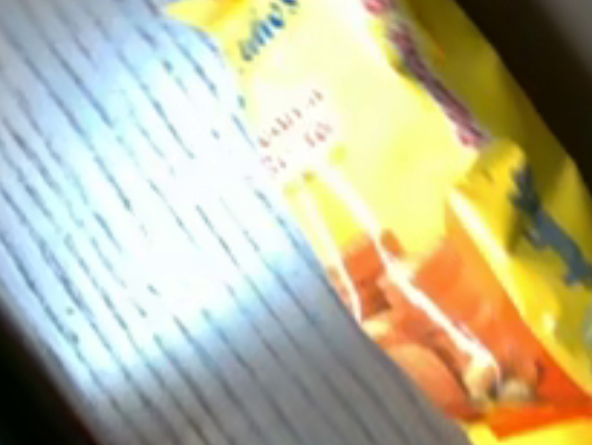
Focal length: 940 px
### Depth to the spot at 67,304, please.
8.8 inches

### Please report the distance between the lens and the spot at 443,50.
5.9 inches

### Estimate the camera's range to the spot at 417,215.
6.0 inches

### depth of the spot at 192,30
8.1 inches

